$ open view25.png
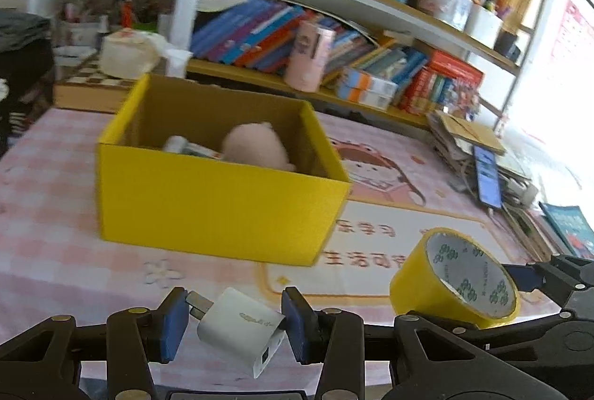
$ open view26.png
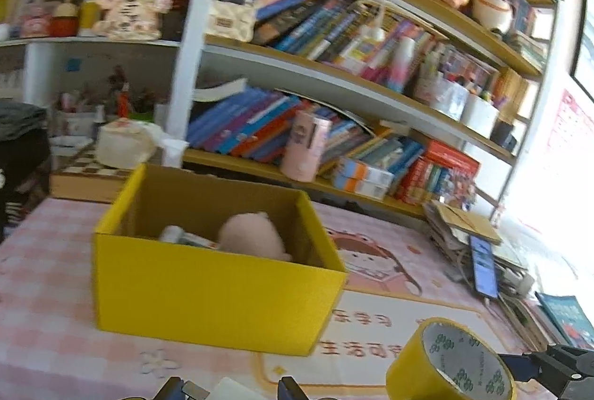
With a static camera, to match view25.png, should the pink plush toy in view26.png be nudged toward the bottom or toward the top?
toward the top
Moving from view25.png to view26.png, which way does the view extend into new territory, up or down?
up
